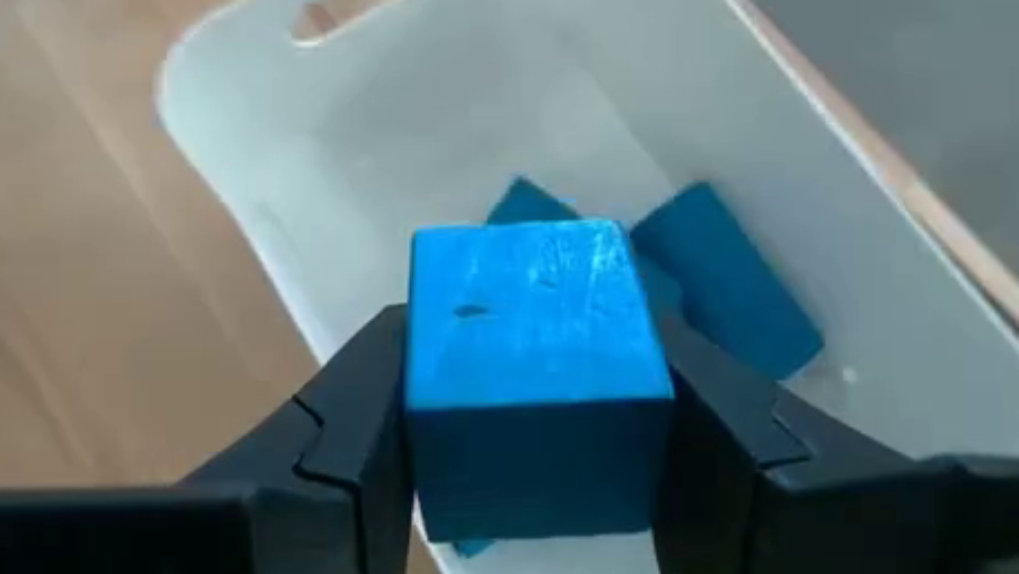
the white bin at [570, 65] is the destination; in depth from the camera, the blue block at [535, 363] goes farther
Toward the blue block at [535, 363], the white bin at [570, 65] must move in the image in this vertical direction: down.
